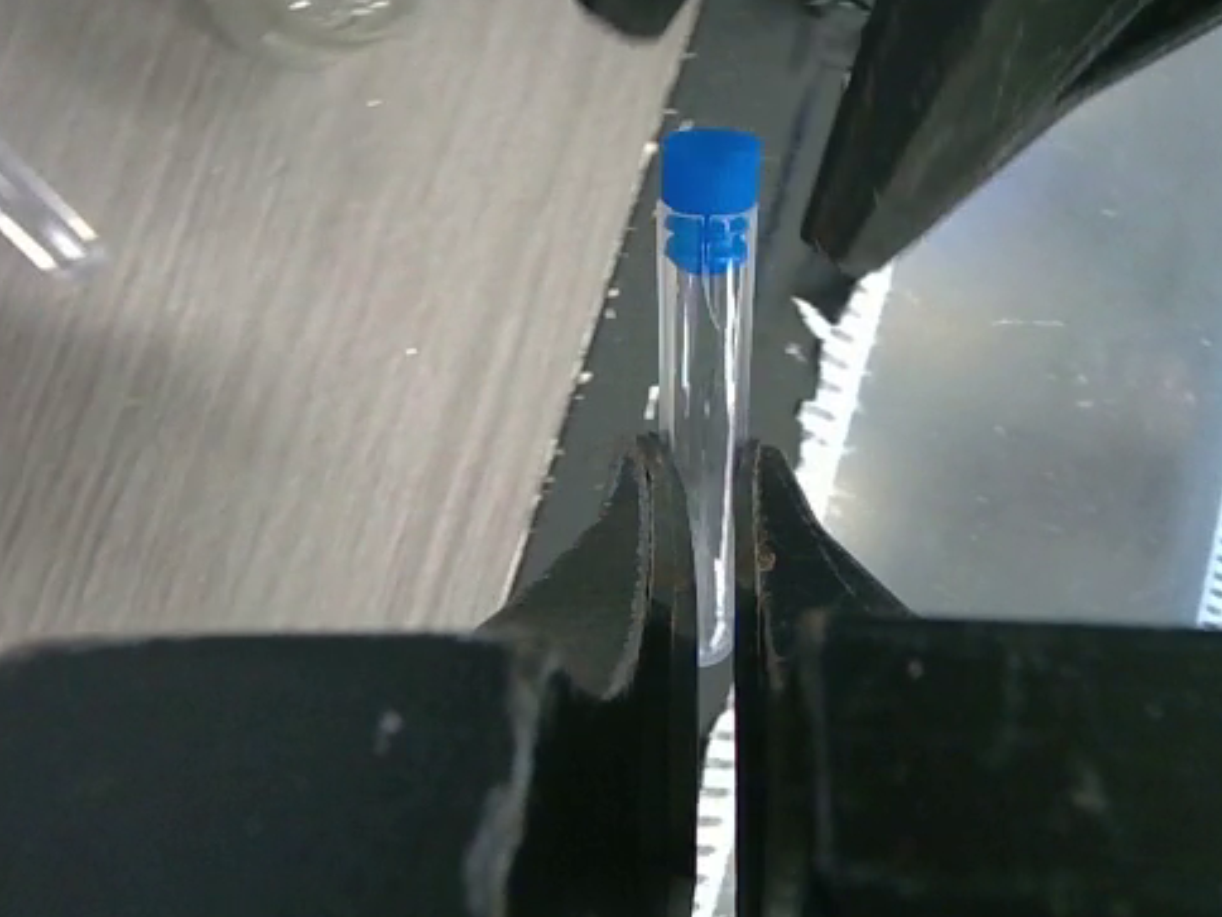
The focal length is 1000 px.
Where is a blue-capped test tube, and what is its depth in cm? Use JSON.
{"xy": [710, 165], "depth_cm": 12.5}
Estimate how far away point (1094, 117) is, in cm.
51.9
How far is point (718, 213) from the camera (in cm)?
12.5
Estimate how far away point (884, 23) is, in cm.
8.0
